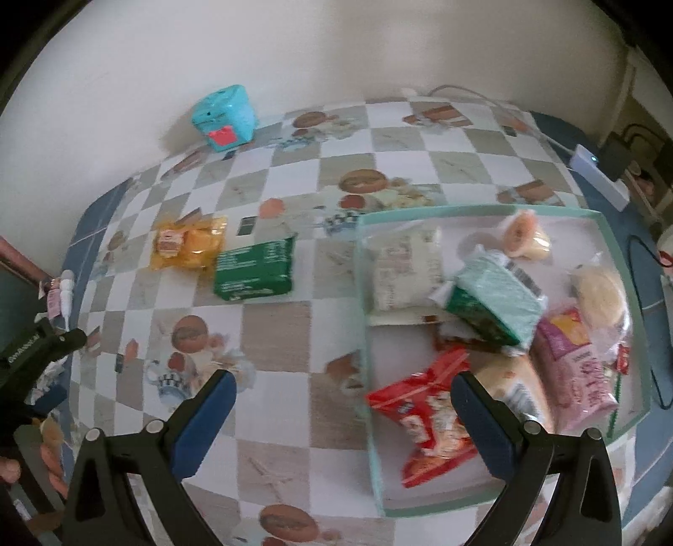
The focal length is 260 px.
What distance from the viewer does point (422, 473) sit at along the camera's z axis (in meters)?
0.138

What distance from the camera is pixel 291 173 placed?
283 millimetres

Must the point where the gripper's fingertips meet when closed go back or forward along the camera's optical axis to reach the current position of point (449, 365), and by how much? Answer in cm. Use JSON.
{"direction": "forward", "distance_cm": 1.9}

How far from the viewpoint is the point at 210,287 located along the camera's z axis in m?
0.243

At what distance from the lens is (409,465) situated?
14.0 centimetres

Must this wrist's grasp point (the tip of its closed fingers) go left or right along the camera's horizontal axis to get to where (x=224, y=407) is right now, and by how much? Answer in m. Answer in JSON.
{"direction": "left", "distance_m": 0.048}

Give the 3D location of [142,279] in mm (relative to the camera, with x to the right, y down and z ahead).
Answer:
(-263, -22, 269)

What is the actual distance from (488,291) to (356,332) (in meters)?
0.105

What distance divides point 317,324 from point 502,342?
140 mm

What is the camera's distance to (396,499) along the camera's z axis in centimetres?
14.6

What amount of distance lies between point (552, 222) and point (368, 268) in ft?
0.698

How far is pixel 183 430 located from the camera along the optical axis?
0.062m

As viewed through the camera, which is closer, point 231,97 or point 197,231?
point 197,231

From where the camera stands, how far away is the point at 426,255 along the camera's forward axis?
177 millimetres

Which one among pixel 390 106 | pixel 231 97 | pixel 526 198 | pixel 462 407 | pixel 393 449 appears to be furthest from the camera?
pixel 390 106

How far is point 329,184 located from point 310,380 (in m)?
0.201

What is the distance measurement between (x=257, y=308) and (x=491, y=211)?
0.231 meters

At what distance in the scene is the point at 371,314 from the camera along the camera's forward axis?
18.6 cm

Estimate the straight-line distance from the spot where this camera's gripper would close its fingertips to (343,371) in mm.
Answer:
66

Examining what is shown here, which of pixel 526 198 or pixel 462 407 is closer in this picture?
pixel 462 407

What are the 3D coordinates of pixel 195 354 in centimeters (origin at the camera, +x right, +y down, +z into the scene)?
(-14.0, 5.7, 21.7)

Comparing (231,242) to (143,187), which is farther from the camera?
(143,187)

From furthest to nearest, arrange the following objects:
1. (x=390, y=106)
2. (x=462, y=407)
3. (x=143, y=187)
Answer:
(x=143, y=187) > (x=390, y=106) > (x=462, y=407)

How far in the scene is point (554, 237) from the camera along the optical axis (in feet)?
0.648

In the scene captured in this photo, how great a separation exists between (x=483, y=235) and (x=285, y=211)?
0.658ft

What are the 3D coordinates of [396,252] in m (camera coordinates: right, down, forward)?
(0.043, -0.034, 0.193)

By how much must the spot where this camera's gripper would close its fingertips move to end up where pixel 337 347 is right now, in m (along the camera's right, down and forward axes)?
(-0.004, 0.004, 0.071)
